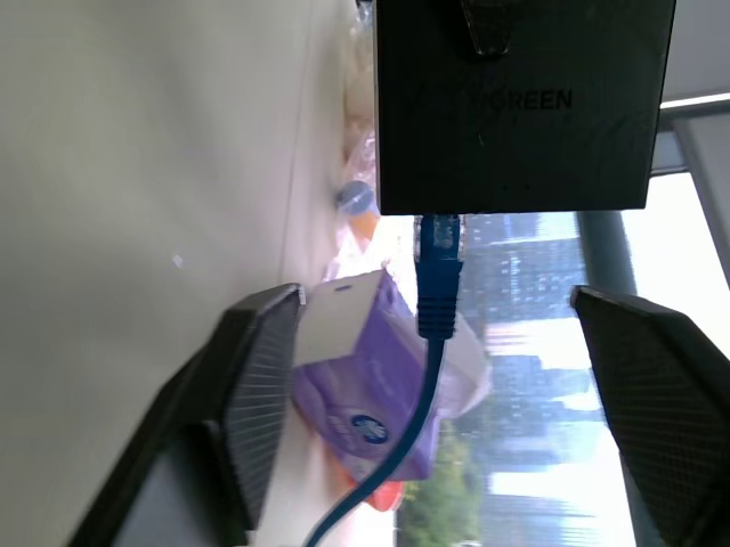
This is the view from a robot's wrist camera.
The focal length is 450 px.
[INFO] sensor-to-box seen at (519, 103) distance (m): 0.087
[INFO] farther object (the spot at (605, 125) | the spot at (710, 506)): spot at (605, 125)
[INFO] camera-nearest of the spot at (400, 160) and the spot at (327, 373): spot at (400, 160)
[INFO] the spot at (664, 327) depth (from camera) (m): 0.073
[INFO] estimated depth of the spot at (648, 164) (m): 0.090
